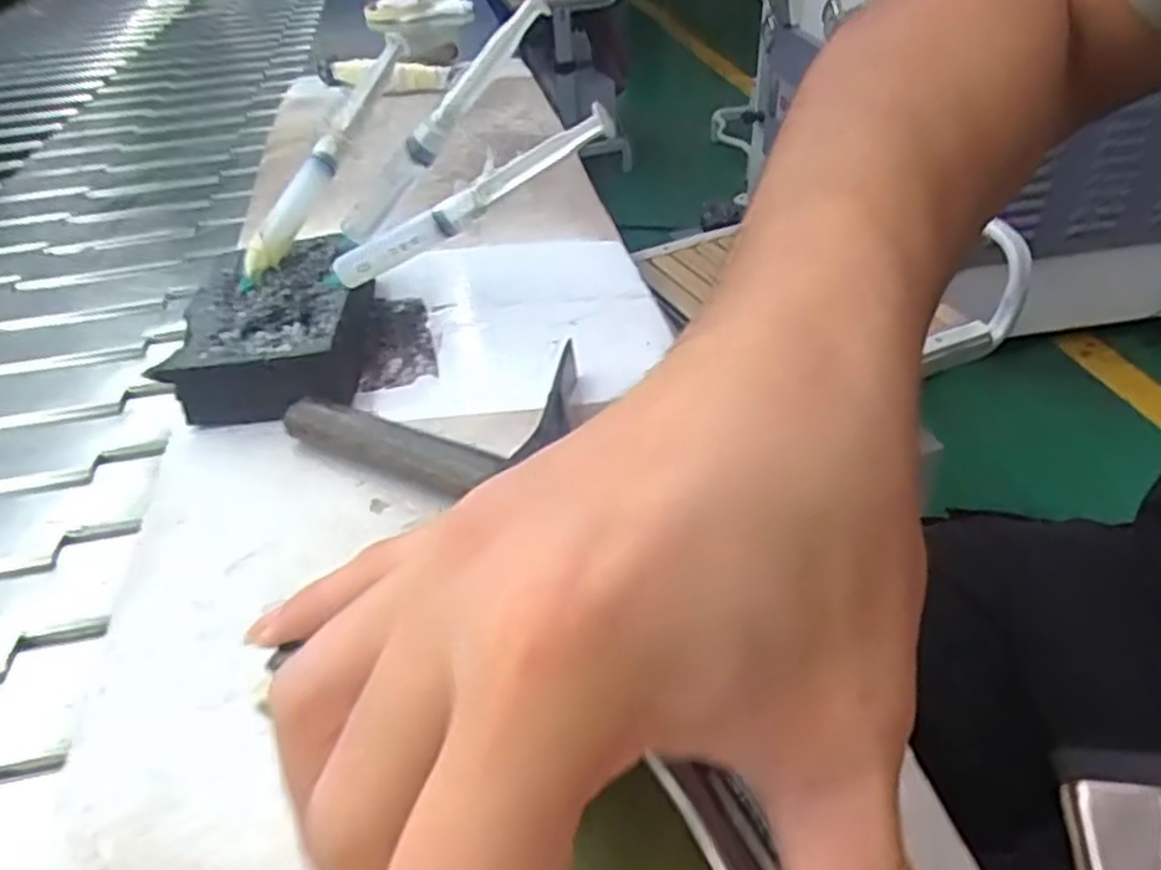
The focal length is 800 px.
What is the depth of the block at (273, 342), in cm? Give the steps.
Opposite edges: (146, 370), (362, 370)
True size ≈ 11.0 cm
Size in pixels = 362 − 146 = 216 px
Distance from the camera = focal length × true size ÷ size in pixels = 800 × 11.0 ÷ 216 = 40.7 cm
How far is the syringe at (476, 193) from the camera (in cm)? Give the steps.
Opposite edges: (334, 283), (611, 118)
True size ≈ 15.1 cm
Size in pixels = √((611 − 334)² + (283 − 118)²) = 322 px
Distance from the camera = focal length × true size ÷ size in pixels = 800 × 15.1 ÷ 322 = 37.5 cm
